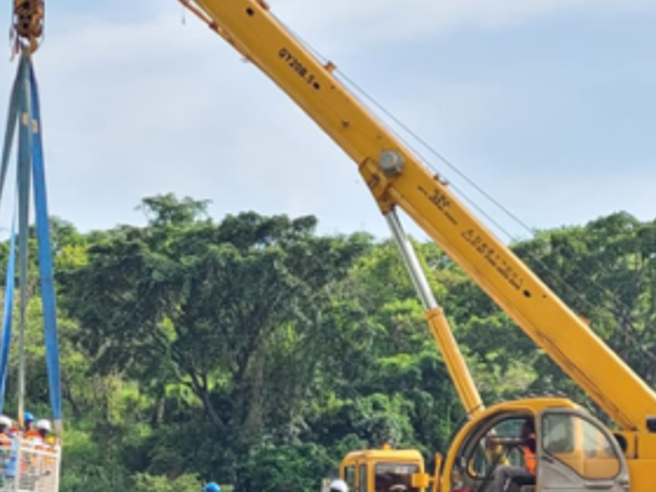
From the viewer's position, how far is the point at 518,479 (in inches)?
852

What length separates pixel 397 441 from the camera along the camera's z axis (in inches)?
2489

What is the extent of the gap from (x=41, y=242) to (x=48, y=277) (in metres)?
0.72

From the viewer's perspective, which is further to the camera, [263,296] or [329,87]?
[263,296]

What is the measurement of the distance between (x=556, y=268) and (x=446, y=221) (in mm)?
37067

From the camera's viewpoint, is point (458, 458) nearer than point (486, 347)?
Yes

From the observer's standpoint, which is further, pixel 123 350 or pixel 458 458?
pixel 123 350

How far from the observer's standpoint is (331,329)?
63.9 meters

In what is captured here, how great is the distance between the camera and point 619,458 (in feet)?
70.6

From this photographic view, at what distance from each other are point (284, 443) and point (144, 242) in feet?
33.3

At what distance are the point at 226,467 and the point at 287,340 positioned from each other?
19.5 feet

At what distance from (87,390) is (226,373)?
10467 mm

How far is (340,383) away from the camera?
65832 millimetres

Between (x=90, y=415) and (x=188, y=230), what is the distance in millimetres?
15129

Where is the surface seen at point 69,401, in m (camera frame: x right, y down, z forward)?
(-12.68, 7.64, 74.58)

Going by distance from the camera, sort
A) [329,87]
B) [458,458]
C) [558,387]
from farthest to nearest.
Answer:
[558,387] > [329,87] > [458,458]

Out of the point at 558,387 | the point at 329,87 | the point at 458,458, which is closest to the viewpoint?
the point at 458,458

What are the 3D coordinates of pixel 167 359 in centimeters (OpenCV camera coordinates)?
(-671, 476, 6378)

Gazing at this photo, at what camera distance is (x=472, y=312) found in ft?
228

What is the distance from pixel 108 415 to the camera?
239 ft

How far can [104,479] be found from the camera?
66.9 metres

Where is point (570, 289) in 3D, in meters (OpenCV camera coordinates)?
(9.83, 1.78, 62.21)

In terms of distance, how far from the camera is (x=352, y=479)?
28730 millimetres
